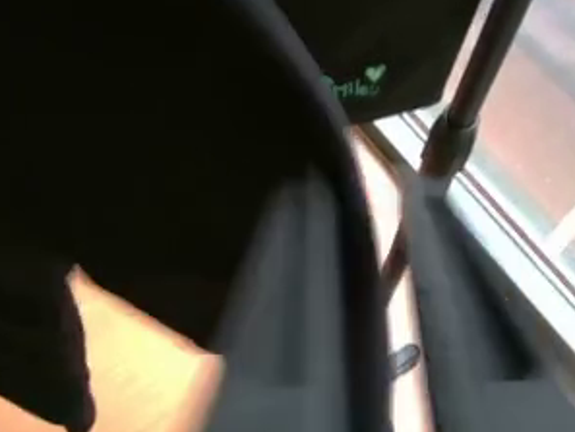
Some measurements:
how far is the spot at (113, 427) from the spot at (453, 12) in real life
Answer: Approximately 905 millimeters.
Please estimate how far the spot at (399, 66) lies from the spot at (477, 204).
Answer: Approximately 801 millimeters.
distance camera the spot at (399, 66)
Answer: Approximately 645 millimeters.
Calculate the distance from the spot at (121, 339) to the spot at (165, 386).
Answer: Approximately 128 millimeters.
Could you figure out which of the spot at (477, 204) and the spot at (113, 427) is farther away?
Answer: The spot at (477, 204).
